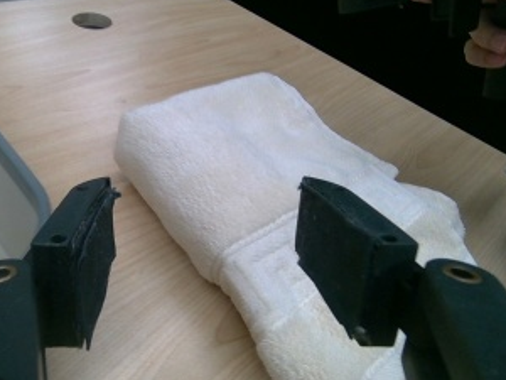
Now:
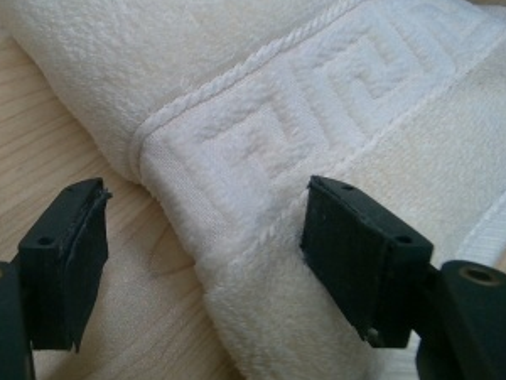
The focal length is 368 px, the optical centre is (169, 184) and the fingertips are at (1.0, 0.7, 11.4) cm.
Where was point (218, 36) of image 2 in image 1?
[261, 209]
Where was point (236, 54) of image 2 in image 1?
[270, 219]
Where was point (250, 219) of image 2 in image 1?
[279, 305]
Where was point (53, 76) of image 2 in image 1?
[166, 221]
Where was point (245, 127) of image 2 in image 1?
[275, 256]
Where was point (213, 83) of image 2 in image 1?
[258, 233]
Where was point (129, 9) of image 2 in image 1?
[215, 193]
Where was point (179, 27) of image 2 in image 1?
[241, 204]
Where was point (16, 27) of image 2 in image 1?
[147, 192]
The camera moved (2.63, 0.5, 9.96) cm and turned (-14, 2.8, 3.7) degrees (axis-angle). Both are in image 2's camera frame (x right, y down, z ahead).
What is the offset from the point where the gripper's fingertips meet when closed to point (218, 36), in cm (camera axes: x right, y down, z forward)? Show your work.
Match in image 1: (261, 209)
Lens distortion: small
With the camera's turn undone = (261, 209) rotated by (14, -2.8, -3.7) degrees = (242, 113)
Disparity in y = 113 - 36 = 77 px
Pixels from centre = 113 - 184 = -71 px
Depth = (focal length * move down - pixels from centre * move ahead) / disparity = (368 * 0.5 - (-71) * 9.96) / 77 = (184 - (-707.16)) / 77 = 891.16 / 77 = 11.6 cm
Right of the camera = (x - centre x) * depth / focal length = (218 - 169) * 11.6 / 368 = 1.5 cm
Down from the camera = (y - centre y) * depth / focal length = (36 - 184) * 11.6 / 368 = -4.7 cm
Offset = (right, down, depth) - fingertips = (1.5, -4.7, 11.6) - (1.0, 0.7, 11.4) = (0.5, -5.4, 0.2) cm
Between the fingers? no
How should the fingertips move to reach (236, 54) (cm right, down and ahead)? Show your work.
Match in image 1: (270, 219)
Lens distortion: small
With the camera's turn undone = (270, 219) rotated by (14, -2.8, -3.7) degrees = (251, 123)
Disparity in y = 123 - 54 = 69 px
Pixels from centre = 123 - 184 = -61 px
Depth = (focal length * move down - pixels from centre * move ahead) / disparity = (368 * 0.5 - (-61) * 9.96) / 69 = (184 - (-607.56)) / 69 = 791.56 / 69 = 11.5 cm
Right of the camera = (x - centre x) * depth / focal length = (236 - 169) * 11.5 / 368 = 2.1 cm
Down from the camera = (y - centre y) * depth / focal length = (54 - 184) * 11.5 / 368 = -4.1 cm
Offset = (right, down, depth) - fingertips = (2.1, -4.1, 11.5) - (1.0, 0.7, 11.4) = (1.1, -4.8, 0.1) cm
Between the fingers? no
